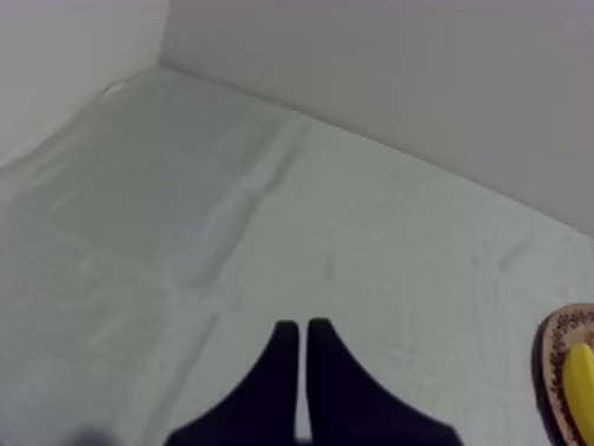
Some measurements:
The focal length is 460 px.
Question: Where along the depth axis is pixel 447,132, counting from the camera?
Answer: 25 inches

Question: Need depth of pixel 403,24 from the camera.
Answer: 23 inches

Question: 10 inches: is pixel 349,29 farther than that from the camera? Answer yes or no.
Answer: yes

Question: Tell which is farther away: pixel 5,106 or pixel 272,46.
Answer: pixel 272,46

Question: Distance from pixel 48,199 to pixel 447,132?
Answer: 21 inches

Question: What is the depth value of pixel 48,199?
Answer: 15 inches

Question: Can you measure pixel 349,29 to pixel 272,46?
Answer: 4 inches

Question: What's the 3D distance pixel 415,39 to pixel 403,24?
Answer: 1 inch

